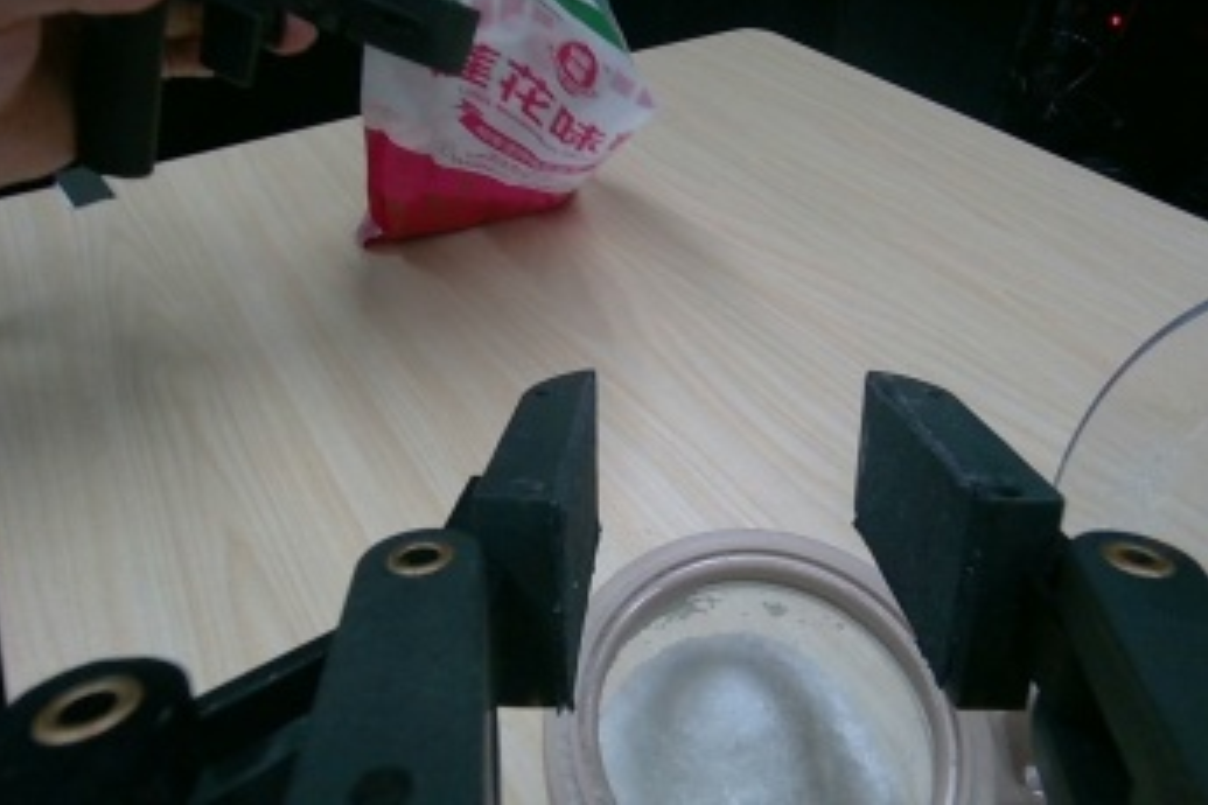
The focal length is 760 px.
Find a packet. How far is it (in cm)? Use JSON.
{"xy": [491, 138], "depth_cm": 32.2}
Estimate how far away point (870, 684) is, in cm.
15.3
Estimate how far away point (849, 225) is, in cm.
43.6
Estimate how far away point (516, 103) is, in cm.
31.0
